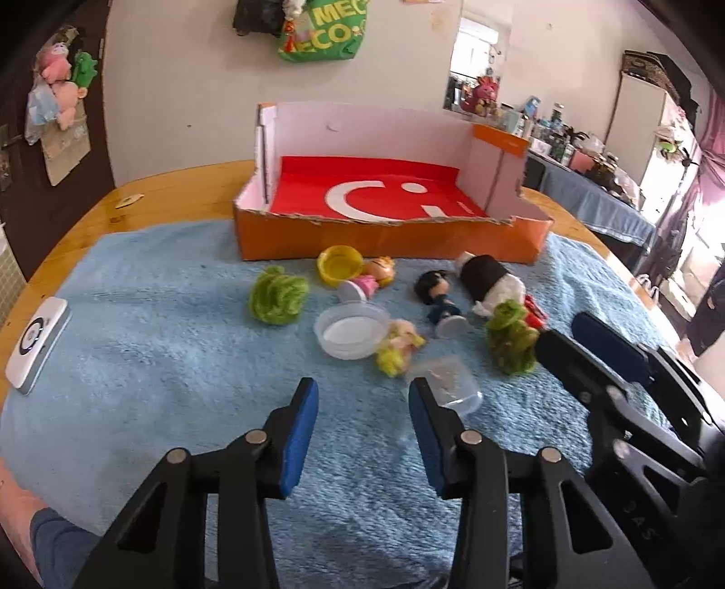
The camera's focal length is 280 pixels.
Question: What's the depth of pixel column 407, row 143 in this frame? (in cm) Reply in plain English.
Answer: From the lens, pixel column 407, row 143 is about 33.0 cm away.

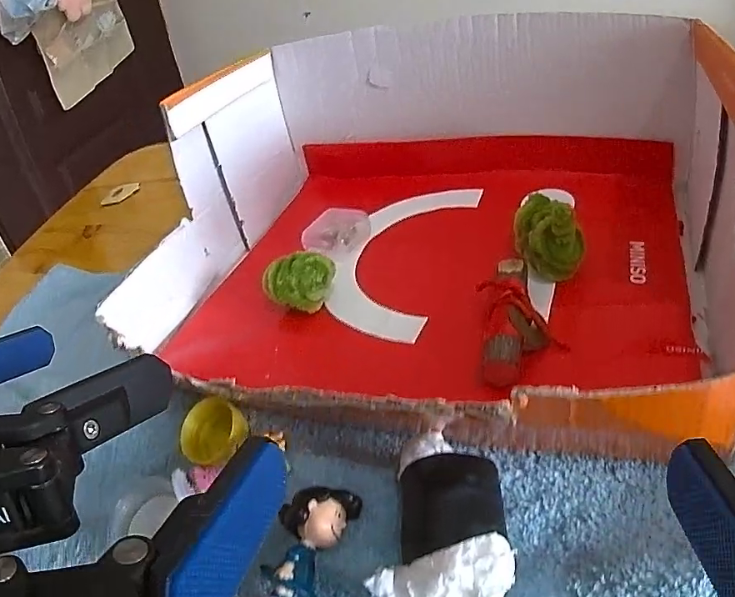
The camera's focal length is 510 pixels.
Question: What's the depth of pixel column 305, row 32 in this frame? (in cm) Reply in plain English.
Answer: From the lens, pixel column 305, row 32 is about 132.9 cm away.

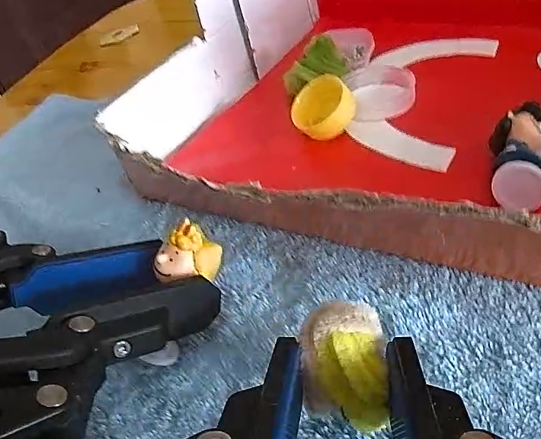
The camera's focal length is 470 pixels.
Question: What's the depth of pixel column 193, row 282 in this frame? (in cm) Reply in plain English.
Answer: From the lens, pixel column 193, row 282 is about 14.2 cm away.

